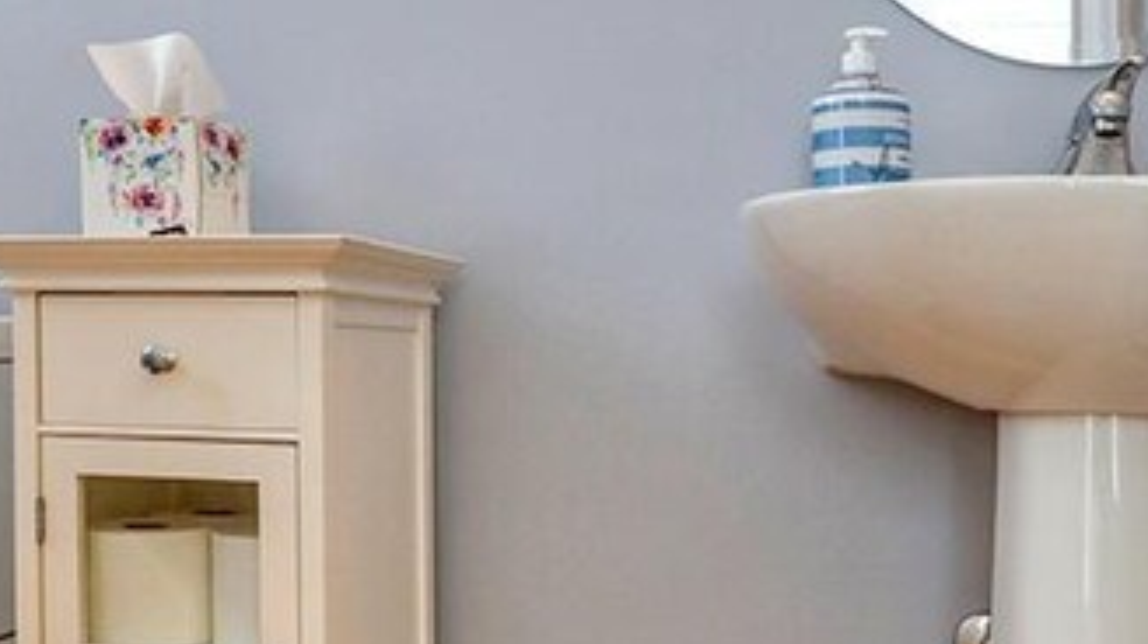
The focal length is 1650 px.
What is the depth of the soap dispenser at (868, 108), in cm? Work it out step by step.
Opposite edges: (861, 26), (860, 188)
True size ≈ 14.0 cm
Apparent size = √((861 - 860)² + (188 - 26)²) = 162 px
Depth = focal length × true size / apparent size = 1650 × 14.0 / 162 = 142.6 cm
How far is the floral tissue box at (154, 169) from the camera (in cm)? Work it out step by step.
Opposite edges: (78, 176), (250, 176)
True size ≈ 14.9 cm
Apparent size = 250 - 78 = 172 px
Depth = focal length × true size / apparent size = 1650 × 14.9 / 172 = 142.9 cm
